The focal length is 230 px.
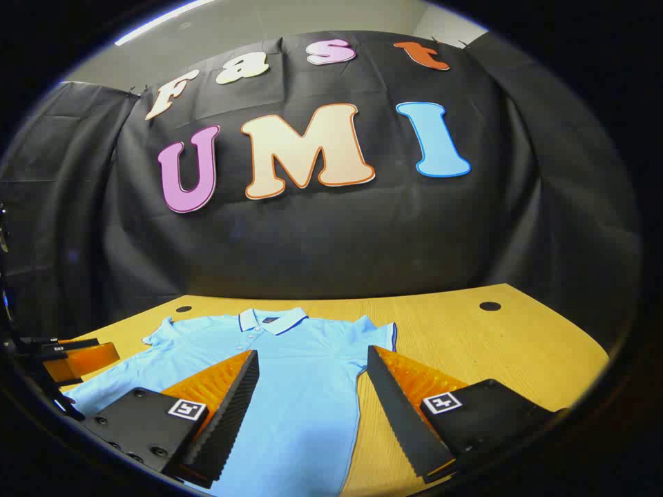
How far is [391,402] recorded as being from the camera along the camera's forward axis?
0.084 meters

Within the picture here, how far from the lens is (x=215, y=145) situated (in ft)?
1.806

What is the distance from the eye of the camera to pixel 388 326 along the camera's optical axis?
39.1 cm

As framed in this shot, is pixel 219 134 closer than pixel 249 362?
No

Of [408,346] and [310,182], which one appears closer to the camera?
[408,346]

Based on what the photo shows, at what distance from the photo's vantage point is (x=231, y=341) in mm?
370

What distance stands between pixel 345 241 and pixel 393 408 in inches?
19.85

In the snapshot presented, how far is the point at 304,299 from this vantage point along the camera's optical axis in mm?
622

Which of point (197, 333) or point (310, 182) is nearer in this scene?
point (197, 333)

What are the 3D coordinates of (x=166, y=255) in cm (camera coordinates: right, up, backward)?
(-57.3, -2.5, -61.4)

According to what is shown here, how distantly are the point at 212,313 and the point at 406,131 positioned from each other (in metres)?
0.781

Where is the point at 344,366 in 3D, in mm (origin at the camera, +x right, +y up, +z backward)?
(24, -200, -290)

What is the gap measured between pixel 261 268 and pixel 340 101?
0.617m

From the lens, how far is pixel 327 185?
21.79 inches

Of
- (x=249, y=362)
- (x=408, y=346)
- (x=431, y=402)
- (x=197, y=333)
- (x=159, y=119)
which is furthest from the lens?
(x=159, y=119)

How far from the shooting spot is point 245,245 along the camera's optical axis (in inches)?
23.72

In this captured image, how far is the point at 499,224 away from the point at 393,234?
1.136 ft

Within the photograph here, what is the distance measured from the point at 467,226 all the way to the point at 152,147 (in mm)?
1102

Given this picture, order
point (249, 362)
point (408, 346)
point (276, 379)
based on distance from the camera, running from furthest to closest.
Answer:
point (408, 346)
point (276, 379)
point (249, 362)

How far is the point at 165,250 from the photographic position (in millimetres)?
610

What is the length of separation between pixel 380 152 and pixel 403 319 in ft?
1.540

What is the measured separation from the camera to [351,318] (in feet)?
1.502

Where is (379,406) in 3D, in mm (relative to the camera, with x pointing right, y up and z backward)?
(63, -213, -197)
